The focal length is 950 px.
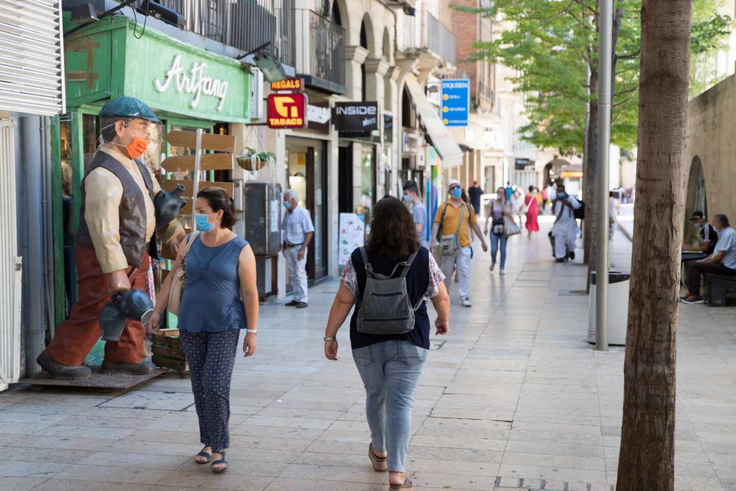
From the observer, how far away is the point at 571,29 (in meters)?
21.7

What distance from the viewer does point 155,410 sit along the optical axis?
714cm

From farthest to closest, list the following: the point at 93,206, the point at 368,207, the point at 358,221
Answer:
the point at 368,207, the point at 358,221, the point at 93,206

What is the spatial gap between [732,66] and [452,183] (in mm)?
26929

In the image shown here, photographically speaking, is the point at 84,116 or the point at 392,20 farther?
the point at 392,20

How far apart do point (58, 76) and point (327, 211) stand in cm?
1055

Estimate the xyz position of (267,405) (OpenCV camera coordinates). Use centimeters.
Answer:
(-79, 125, 742)

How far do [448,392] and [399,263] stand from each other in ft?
9.59

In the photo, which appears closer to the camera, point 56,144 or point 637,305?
point 637,305

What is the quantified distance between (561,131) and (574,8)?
1594cm

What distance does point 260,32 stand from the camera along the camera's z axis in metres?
13.8

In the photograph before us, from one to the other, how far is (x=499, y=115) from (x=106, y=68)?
156ft

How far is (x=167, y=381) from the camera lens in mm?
8195

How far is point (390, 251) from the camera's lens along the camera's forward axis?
5.23 m

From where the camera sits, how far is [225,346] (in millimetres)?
5684

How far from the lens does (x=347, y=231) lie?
55.6 feet

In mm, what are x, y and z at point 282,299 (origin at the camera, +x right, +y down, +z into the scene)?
(-1281, 815, 14164)

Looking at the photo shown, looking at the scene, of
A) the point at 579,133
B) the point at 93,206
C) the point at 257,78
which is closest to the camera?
the point at 93,206

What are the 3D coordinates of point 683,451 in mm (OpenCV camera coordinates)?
(2027, 1325, 6078)

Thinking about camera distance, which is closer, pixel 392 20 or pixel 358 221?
pixel 358 221

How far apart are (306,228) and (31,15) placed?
21.4 feet

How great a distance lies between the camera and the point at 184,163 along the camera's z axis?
29.3 feet

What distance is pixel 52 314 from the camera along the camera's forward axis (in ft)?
27.0
